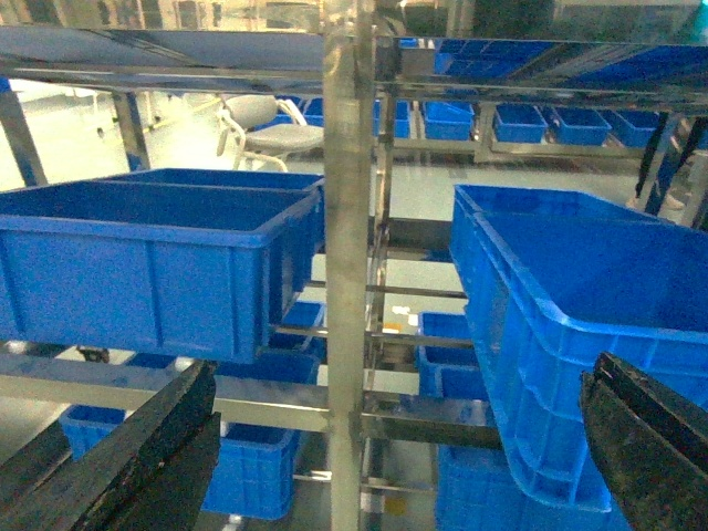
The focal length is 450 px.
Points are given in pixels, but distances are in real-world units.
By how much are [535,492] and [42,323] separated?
60.9cm

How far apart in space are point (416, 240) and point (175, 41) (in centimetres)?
89.7

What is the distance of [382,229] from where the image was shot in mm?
1179

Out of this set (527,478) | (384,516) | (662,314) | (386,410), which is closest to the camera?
(527,478)

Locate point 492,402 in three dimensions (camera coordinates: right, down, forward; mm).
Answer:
(138, 135, 479)

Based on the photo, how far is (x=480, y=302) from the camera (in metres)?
0.62

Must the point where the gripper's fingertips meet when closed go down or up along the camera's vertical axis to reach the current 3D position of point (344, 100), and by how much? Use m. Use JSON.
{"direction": "up", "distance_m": 0.156}

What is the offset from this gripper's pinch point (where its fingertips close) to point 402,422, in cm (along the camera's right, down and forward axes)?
(3.5, 14.1, 40.1)

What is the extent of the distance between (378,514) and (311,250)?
0.72 metres

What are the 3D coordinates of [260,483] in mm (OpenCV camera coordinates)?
(-181, 367, 786)

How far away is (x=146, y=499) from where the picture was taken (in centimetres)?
7.7

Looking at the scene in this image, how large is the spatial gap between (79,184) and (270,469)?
0.64 metres

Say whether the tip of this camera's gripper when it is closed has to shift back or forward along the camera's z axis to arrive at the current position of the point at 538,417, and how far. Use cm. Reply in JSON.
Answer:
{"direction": "forward", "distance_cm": 26.8}

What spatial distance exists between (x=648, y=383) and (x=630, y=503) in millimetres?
24

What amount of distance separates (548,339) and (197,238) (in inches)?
14.71

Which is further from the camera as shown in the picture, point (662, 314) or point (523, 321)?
point (662, 314)

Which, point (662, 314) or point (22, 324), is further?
point (662, 314)

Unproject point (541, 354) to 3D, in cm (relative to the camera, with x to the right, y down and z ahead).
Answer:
(14.3, 6.3, 35.8)

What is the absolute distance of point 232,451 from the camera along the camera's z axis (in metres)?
0.77

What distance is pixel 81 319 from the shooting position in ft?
1.86

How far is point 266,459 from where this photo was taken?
0.77 m

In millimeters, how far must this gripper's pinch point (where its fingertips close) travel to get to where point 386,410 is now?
428

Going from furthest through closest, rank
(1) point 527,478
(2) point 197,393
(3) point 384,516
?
(3) point 384,516 > (1) point 527,478 > (2) point 197,393

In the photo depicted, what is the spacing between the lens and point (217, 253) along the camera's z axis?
51.1 cm

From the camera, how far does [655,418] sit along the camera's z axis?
7.8 cm

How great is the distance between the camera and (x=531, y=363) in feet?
1.23

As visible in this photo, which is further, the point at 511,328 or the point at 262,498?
the point at 262,498
